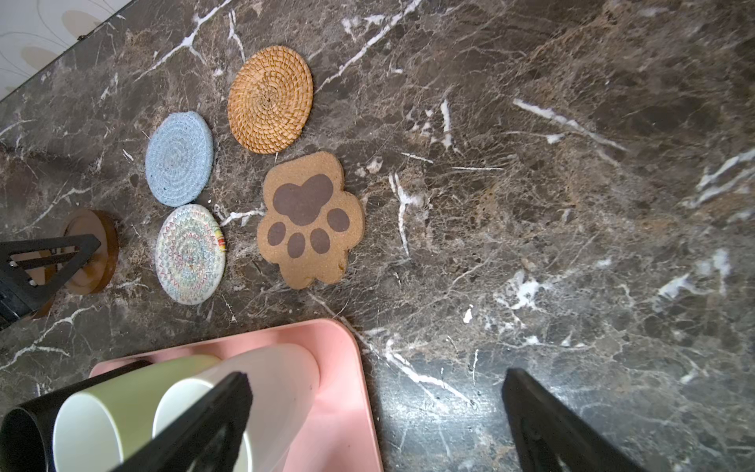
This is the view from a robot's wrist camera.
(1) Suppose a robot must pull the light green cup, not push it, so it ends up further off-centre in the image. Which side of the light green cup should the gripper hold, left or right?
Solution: left
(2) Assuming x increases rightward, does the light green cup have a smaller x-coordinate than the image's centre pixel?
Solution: yes
